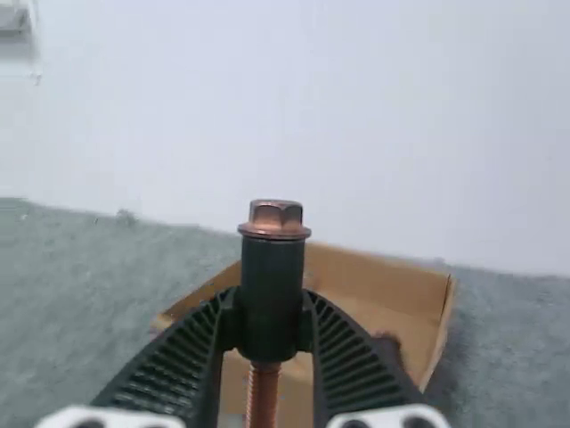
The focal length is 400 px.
### What's the distance to the surface at [188, 238] from the camera position? A rough figure will do.
roughly 21 inches

### How far away from the viewer does the plain white wall at [356, 107] sit? A rough figure will do.
roughly 17 inches

### Now find how far the surface at [505, 246] is from the plain white wall at [356, 107]. A rough figure will do.
roughly 9 inches

### Who's closer to the camera, the surface at [85, 366] or the surface at [310, 123]?
the surface at [85, 366]

